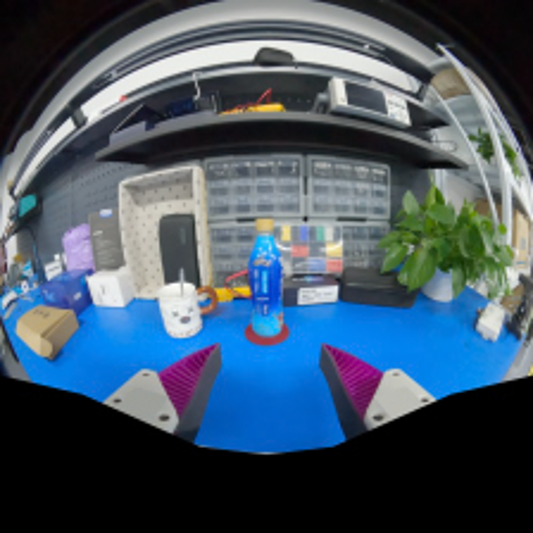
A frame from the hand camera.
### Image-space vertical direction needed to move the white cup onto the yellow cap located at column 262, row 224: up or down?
up

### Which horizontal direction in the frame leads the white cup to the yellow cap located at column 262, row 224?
right

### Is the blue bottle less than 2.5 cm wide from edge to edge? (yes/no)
no

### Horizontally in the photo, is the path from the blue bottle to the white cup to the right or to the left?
left

